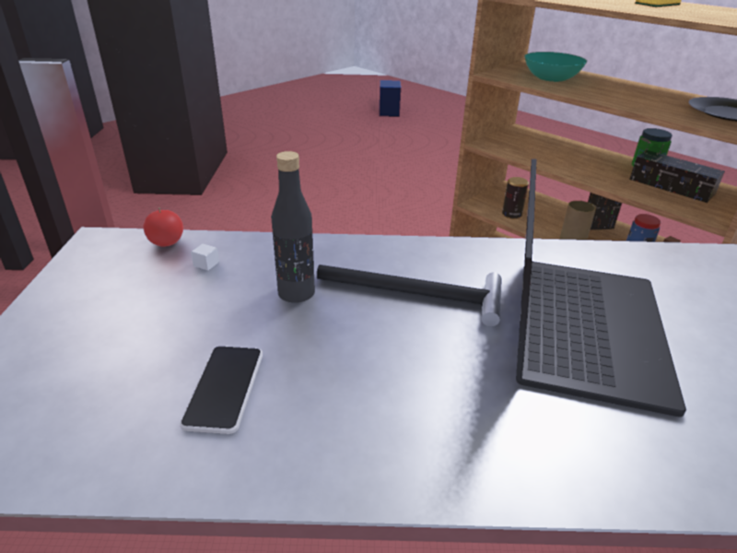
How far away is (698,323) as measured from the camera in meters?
0.84

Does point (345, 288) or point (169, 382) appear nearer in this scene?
point (169, 382)

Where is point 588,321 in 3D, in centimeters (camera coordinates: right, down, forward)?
(32.9, 6.7, 81.6)

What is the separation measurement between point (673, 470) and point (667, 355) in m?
0.19

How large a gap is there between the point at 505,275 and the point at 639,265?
25.0 cm

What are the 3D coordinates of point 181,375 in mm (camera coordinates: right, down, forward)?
(-248, 131, 721)

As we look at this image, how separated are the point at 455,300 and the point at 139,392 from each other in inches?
18.65

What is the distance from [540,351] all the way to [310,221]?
1.228 feet

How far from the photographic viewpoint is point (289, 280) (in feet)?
2.73

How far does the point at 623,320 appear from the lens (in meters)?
0.82

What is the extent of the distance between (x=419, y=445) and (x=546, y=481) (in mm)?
144

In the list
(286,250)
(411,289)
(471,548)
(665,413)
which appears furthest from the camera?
(471,548)

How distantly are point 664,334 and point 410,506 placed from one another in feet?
1.56

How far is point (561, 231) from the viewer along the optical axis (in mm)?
1661

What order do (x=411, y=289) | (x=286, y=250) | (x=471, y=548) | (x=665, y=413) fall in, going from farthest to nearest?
(x=471, y=548), (x=411, y=289), (x=286, y=250), (x=665, y=413)

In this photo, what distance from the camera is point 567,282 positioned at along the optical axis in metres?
0.90

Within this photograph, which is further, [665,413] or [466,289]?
[466,289]

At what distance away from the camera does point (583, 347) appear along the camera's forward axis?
2.518 ft

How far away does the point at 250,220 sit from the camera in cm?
263.5

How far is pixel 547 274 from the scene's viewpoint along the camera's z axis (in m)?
0.92

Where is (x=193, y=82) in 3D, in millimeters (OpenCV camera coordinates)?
(-854, -943, 2655)

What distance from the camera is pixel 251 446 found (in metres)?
0.63
